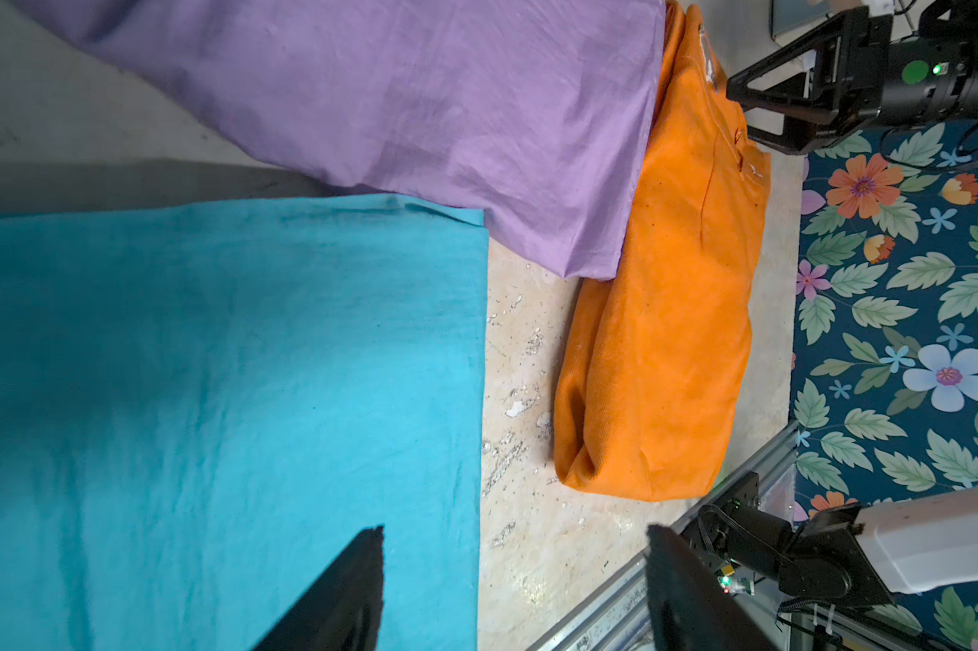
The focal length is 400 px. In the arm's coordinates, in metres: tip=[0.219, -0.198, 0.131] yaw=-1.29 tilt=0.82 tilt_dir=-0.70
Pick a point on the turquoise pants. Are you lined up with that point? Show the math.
Turquoise pants: at (220, 366)
Where the gripper would land if lowered vertically: (372, 440)
Offset right in the image ≈ -0.050 m
Offset up in the image ≈ 0.035 m
Image right, in the arm's axes = (cos(yaw), sin(yaw)) = (cos(-1.29), sin(-1.29)) = (0.277, -0.961)
Image up, in the arm's axes = (-sin(yaw), cos(yaw)) = (0.961, 0.277)
Move = offset right × image right + offset up × image up = -0.050 × (0.277, -0.961) + 0.035 × (0.961, 0.277) = (0.020, 0.058) m
Goal = tip + move = (0.219, -0.198) + (0.020, 0.058) = (0.239, -0.140) m
Length of the move = √(0.020² + 0.058²) = 0.061 m
Lined up (within 0.02 m)? 0.061 ≥ 0.02, so no
